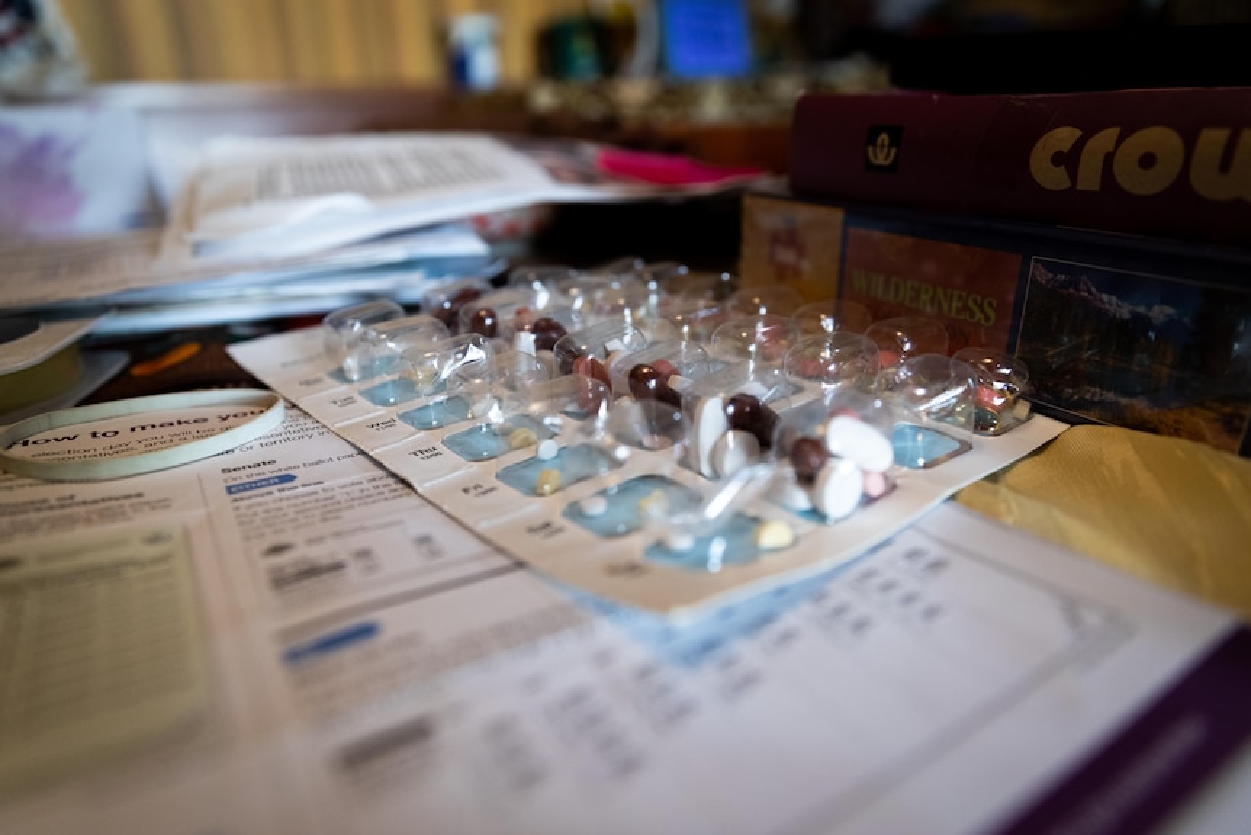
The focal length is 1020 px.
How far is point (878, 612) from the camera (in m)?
0.175
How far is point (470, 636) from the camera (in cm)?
17.0
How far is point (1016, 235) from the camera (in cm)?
24.2
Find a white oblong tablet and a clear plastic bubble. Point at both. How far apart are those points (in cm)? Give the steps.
White oblong tablet: pixel (707, 433), depth: about 21.4 cm
Clear plastic bubble: pixel (930, 408), depth: about 23.6 cm
Offset in the image plane: about 5.4 cm
Depth offset = 23.6 - 21.4 = 2.2 cm
Distance = sqrt(offset in the image plane^2 + depth offset^2) = sqrt(5.4^2 + 2.2^2) = 5.8 cm
